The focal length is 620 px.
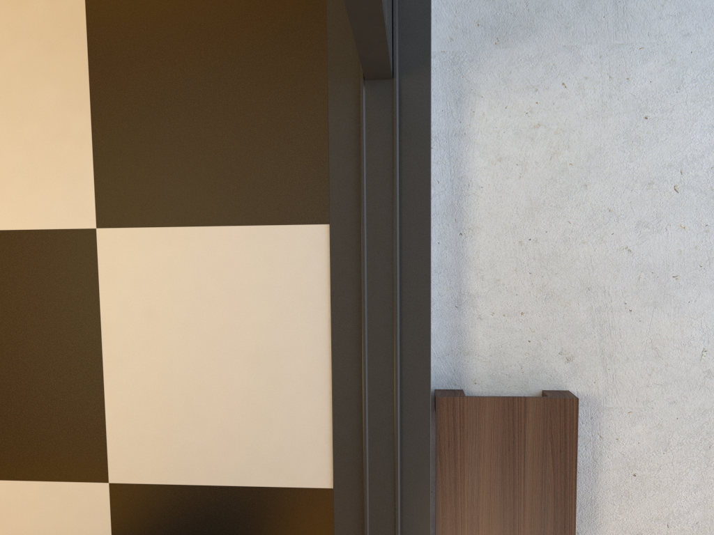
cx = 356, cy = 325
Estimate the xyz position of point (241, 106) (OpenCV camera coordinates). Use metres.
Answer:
(-0.28, -0.53, 1.49)

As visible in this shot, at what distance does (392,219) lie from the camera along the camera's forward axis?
1466 millimetres

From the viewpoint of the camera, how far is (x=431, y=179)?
1594 mm

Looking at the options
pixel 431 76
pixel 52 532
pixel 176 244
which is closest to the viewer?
pixel 431 76

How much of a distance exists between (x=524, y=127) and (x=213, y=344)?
96 centimetres

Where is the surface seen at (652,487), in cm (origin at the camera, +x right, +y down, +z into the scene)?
(77, 42, 162)

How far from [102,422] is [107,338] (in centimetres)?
22

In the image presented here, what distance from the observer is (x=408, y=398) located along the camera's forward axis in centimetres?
151

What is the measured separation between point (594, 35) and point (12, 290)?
1.61 m

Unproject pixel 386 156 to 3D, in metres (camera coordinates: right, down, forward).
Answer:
(0.07, -0.40, 1.45)

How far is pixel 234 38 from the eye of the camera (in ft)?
4.85

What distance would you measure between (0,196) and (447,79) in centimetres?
118

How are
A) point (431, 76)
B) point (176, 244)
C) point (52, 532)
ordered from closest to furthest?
point (431, 76) < point (176, 244) < point (52, 532)

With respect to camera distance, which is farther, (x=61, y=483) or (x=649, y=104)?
(x=61, y=483)

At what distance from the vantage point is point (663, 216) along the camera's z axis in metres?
1.55

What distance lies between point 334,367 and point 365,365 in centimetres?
8

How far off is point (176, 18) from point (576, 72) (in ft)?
3.25

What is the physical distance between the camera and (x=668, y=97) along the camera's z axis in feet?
5.00

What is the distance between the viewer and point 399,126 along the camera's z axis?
1.45m

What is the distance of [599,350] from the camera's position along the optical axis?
159 centimetres

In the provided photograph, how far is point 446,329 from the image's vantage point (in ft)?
5.34

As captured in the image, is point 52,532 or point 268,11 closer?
point 268,11
